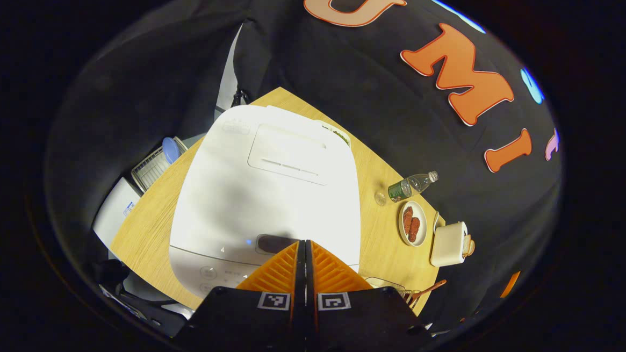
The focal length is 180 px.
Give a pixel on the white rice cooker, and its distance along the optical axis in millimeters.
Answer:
(265, 195), 189 millimeters

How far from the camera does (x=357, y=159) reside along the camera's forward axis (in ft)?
1.989

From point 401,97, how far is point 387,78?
0.282 feet

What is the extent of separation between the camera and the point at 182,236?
0.121 metres

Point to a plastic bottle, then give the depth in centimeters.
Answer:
(410, 185), 42.1 centimeters

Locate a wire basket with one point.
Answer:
[152,165]

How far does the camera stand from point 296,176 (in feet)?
0.729

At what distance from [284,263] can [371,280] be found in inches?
16.20

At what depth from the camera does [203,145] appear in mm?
177

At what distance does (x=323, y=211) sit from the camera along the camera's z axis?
0.703 ft

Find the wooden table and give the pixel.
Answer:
[152, 238]

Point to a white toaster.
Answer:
[448,243]

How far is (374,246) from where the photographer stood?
0.440m

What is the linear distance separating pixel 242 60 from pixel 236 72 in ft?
0.367

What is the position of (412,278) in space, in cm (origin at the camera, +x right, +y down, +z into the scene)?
(41.0, 46.2, 48.6)

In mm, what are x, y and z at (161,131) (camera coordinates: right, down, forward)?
(-851, -290, 656)

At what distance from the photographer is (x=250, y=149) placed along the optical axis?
208mm

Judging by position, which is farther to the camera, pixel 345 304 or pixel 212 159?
pixel 212 159

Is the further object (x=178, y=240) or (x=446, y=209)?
(x=446, y=209)

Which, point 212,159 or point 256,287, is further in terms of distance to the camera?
point 212,159

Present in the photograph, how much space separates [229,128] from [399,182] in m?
0.457

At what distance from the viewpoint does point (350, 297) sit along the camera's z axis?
0.207ft
